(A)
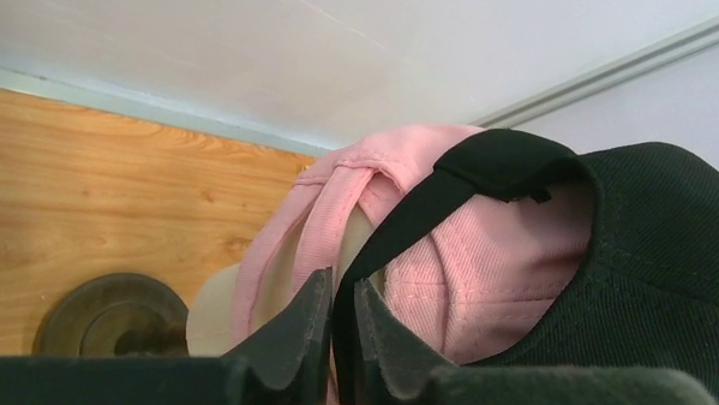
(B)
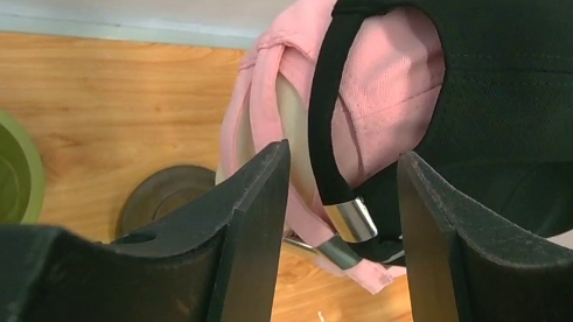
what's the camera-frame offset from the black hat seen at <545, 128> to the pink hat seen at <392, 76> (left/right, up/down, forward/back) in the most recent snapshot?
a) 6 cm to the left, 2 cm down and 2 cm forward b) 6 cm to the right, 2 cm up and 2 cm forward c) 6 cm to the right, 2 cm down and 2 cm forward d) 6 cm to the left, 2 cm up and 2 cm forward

d)

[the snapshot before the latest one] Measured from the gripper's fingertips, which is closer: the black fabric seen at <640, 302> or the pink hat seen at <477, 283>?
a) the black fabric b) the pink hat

b)

